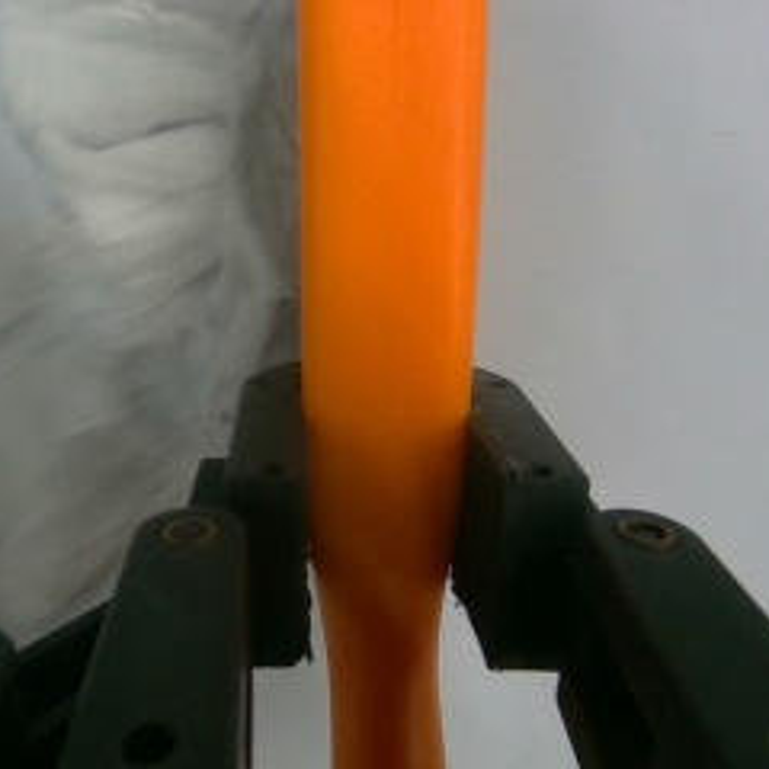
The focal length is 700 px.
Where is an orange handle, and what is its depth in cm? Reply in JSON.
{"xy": [392, 56], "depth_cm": 7.7}
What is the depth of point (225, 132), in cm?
13.7
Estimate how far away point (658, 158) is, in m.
0.160
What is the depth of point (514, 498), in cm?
7.5
